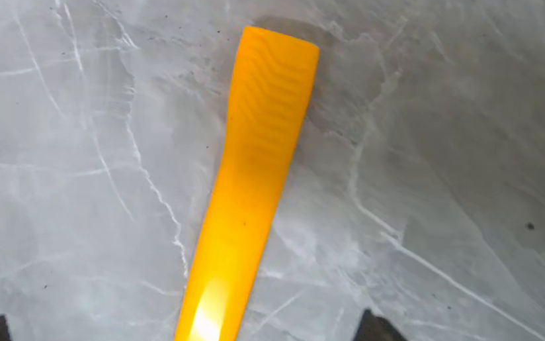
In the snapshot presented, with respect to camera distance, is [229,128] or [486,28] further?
[486,28]

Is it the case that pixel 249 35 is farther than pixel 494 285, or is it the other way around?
pixel 494 285

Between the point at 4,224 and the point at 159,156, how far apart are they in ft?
0.260

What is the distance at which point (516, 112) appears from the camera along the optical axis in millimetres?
217

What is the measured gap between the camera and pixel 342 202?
0.209 metres

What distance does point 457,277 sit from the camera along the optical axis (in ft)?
0.698

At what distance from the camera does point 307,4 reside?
0.210 m

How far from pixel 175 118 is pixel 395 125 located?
9.7 centimetres

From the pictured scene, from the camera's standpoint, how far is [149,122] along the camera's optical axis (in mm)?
201

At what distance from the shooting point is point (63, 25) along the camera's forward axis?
198 millimetres

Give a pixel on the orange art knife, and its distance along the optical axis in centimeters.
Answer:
[248, 193], 19.2 centimeters

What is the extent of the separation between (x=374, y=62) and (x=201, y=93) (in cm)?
7.9

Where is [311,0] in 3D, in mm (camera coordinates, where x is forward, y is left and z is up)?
(210, -17, 75)

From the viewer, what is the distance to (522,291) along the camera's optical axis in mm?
215

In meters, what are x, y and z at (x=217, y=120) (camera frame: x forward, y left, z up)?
(0.204, 0.026, 0.022)

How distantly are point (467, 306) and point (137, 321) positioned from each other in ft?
0.447

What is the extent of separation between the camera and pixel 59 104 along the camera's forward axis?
19.7cm
